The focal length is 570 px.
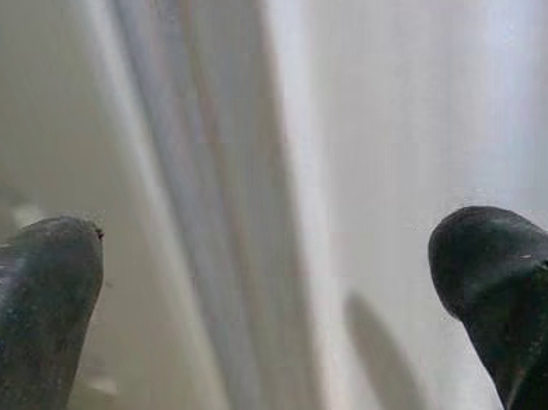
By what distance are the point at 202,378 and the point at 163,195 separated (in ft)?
0.406

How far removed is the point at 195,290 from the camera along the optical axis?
26.3cm

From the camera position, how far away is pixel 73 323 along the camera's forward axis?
82mm

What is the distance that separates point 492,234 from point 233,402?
24.3 centimetres

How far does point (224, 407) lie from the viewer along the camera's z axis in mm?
311

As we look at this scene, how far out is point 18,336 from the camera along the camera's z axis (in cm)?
6.4

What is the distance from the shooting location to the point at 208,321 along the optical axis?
0.274 metres

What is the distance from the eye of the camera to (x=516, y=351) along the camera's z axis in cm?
8.0

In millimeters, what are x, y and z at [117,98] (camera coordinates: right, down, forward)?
(-56, -38, 203)

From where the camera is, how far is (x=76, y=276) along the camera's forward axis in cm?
8.3

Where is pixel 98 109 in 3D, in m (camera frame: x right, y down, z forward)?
(-0.066, -0.036, 0.211)

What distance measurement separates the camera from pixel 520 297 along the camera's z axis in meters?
0.080

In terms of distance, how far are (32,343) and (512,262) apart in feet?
0.215

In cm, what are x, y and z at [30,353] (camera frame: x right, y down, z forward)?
(-2.9, 1.8, 6.7)

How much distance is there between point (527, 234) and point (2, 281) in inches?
2.87

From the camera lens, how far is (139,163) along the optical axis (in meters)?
0.221
